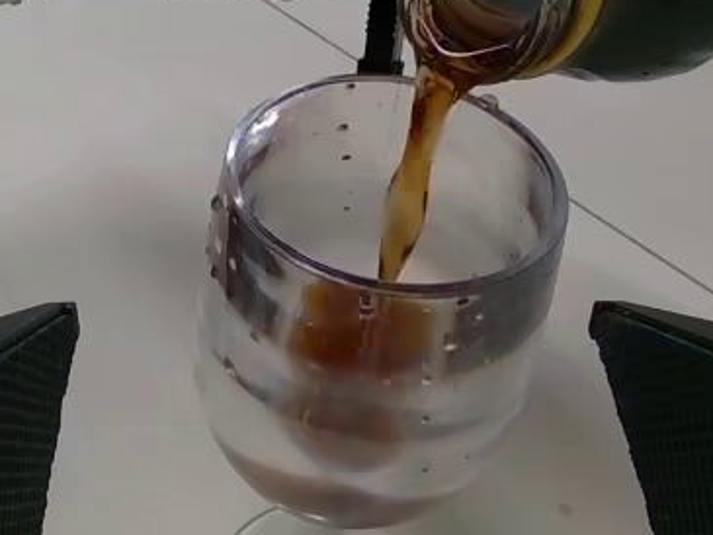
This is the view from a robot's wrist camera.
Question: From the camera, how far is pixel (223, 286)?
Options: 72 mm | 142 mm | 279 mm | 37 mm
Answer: 142 mm

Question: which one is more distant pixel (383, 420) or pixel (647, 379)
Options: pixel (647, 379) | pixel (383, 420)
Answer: pixel (383, 420)

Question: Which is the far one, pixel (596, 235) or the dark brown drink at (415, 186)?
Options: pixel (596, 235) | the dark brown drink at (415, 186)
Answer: pixel (596, 235)

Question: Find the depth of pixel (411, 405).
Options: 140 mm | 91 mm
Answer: 140 mm

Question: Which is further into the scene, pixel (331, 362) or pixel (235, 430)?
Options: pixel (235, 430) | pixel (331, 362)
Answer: pixel (235, 430)

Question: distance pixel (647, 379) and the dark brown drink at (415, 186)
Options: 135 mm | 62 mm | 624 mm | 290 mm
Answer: 62 mm

